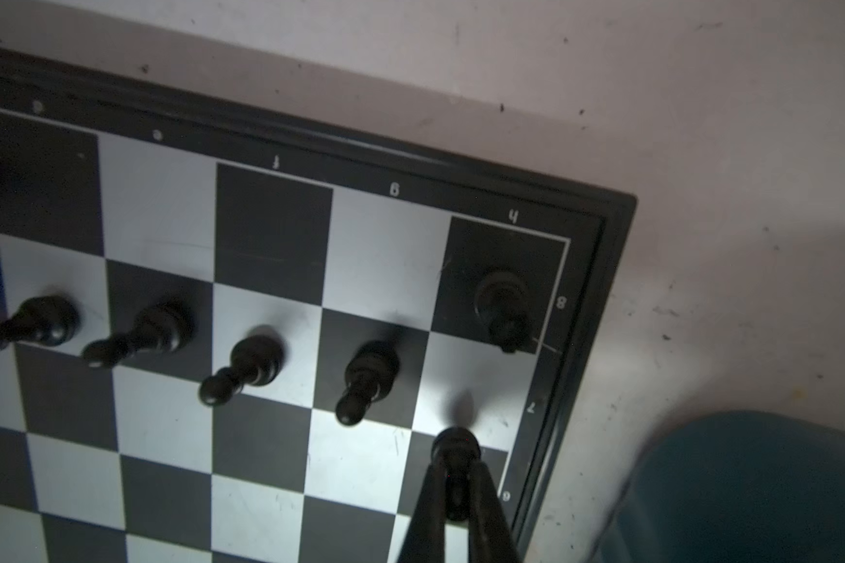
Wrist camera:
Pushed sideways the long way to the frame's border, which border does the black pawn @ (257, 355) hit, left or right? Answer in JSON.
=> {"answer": "right"}
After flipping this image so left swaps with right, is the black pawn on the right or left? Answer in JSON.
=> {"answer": "right"}
